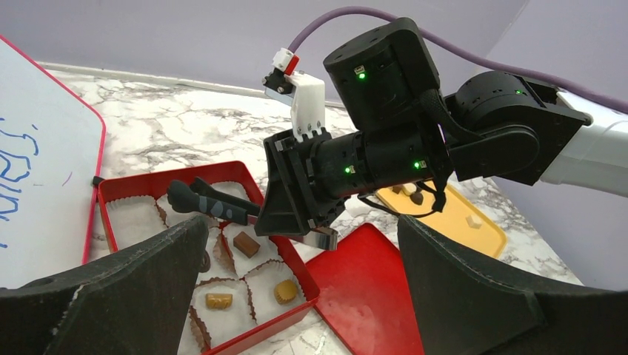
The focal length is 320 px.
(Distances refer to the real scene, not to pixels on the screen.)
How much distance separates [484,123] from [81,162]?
0.471 metres

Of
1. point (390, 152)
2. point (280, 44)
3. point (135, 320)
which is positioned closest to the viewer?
point (135, 320)

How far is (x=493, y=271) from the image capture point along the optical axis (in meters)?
0.081

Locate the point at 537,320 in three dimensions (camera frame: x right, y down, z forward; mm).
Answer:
(39, 25, 56)

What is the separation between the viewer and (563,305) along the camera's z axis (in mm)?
51

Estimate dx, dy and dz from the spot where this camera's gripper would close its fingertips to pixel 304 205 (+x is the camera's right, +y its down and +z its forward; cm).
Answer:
(-0.5, 0.5, 16.0)

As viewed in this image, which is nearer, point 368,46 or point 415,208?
point 368,46

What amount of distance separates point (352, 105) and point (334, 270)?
0.325 metres

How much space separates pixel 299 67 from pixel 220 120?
25.9cm

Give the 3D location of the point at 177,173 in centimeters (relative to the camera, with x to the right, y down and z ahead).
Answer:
(-20.0, -1.1, 45.8)

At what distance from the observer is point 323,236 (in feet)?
1.099

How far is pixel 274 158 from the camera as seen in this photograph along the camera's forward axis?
0.996ft

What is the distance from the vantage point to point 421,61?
21.7cm

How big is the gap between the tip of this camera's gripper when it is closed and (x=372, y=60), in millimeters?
129

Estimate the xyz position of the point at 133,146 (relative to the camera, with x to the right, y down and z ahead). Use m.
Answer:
(-0.305, -0.057, 0.529)

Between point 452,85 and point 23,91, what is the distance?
1.024 m

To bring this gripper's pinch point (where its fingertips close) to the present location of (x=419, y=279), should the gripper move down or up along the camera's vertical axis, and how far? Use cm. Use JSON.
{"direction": "down", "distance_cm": 1.8}

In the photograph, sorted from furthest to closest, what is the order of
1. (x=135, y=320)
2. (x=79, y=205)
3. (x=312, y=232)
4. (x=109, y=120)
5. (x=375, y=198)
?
1. (x=375, y=198)
2. (x=109, y=120)
3. (x=79, y=205)
4. (x=312, y=232)
5. (x=135, y=320)

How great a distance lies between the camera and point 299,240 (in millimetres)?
351

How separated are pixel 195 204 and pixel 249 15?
0.461m

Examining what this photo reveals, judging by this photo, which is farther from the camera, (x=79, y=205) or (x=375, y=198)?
(x=375, y=198)

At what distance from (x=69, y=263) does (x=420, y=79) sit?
392 mm

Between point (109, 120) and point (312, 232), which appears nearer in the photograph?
point (312, 232)

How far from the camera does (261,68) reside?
763 millimetres

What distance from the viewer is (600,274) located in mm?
714

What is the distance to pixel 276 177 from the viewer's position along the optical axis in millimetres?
313

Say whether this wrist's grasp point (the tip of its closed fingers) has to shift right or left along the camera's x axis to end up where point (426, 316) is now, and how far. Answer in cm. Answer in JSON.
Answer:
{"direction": "right", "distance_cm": 4.6}
